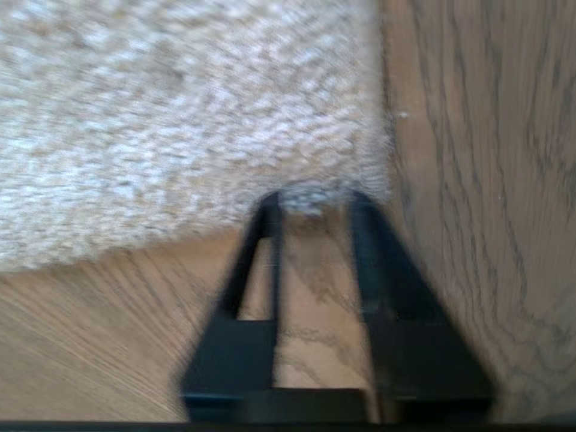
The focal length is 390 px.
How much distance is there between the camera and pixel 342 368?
26.3 cm

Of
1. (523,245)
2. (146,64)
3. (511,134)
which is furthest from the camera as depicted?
(523,245)

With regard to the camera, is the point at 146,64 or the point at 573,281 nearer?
the point at 146,64

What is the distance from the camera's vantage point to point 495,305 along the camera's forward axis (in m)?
0.214

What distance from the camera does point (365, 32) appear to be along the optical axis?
4.11 inches

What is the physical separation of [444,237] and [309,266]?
0.062 meters

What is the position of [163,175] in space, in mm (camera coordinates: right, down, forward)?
(-41, -14, 132)

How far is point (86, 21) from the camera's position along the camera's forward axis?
100mm

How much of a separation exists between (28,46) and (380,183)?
0.366 ft

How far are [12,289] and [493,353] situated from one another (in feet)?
0.922

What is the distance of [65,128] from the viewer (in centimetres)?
12.1

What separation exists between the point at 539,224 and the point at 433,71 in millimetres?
93

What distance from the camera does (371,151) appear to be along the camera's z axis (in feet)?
0.418

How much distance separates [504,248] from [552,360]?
14.1cm

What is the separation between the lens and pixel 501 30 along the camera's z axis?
4.42 inches

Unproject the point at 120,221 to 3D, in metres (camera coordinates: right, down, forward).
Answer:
(-0.062, 0.002, 0.147)

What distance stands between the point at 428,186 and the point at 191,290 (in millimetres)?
123

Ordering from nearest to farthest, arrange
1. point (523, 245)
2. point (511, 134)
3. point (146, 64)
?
point (146, 64), point (511, 134), point (523, 245)

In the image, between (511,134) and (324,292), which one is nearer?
(511,134)

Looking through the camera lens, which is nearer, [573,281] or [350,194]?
[350,194]

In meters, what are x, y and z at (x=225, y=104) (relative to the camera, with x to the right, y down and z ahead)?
(-0.018, -0.033, 0.116)

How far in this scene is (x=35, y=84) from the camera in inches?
4.38

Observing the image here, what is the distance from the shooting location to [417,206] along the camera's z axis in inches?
6.26
